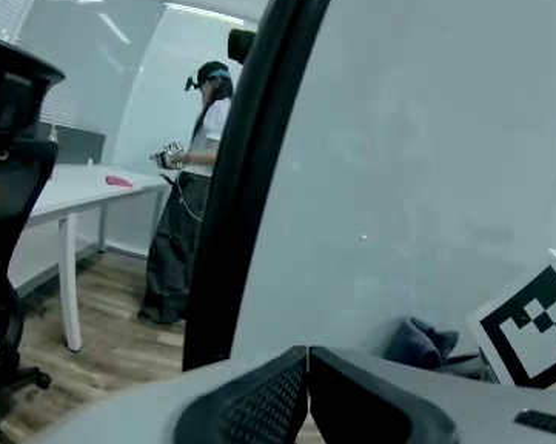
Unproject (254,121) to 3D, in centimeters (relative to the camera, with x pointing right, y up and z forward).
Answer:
(-1.6, 6.7, 14.9)

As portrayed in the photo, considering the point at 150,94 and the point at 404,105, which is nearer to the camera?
the point at 404,105

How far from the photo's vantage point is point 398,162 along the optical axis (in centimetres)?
17.1

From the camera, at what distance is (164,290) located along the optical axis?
1330 mm

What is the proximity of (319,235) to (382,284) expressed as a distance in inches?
3.03

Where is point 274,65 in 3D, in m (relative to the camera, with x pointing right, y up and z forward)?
(-0.004, 0.106, 0.143)

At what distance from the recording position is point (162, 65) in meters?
1.82

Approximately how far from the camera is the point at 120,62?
158.3cm

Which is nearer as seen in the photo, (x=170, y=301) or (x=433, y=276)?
(x=433, y=276)

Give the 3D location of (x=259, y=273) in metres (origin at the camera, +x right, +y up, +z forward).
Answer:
(-0.015, -0.040, 0.178)

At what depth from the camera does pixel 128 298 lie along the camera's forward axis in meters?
1.45

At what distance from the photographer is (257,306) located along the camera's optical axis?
0.18m

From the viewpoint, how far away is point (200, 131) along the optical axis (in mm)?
1282

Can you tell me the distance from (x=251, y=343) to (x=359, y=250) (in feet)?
0.41

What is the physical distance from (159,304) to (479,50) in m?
1.65

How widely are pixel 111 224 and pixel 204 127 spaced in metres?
1.40

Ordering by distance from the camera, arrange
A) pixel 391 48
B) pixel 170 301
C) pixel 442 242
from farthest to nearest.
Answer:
pixel 170 301 > pixel 442 242 > pixel 391 48

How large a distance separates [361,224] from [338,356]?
11.4 cm

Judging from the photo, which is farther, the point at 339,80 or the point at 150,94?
the point at 150,94

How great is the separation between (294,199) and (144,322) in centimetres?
152.6

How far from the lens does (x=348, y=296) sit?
18.9 centimetres

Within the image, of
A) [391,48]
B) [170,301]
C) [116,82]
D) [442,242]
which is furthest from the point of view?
[116,82]

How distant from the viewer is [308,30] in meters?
0.14
